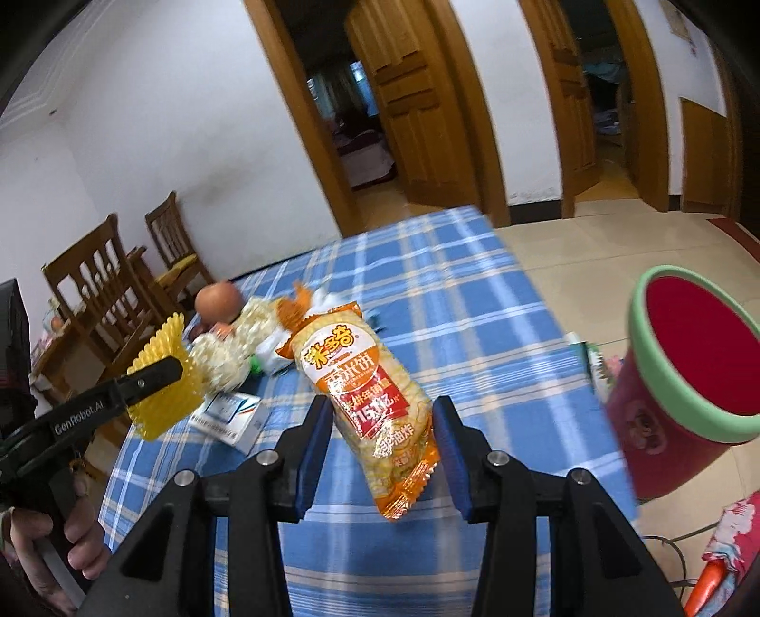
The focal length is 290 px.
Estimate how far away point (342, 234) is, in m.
1.650
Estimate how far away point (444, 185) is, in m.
1.792
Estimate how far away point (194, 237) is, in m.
1.644
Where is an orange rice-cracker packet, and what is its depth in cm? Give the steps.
Location: (366, 379)
Edge pixels: (338, 426), (413, 380)
Size in the image = √((413 − 338)² + (426 − 380)²) = 88 px
True size ≈ 3.8 cm
Depth = focal length × true size ÷ size in the image = 290 × 3.8 ÷ 88 = 12.5 cm
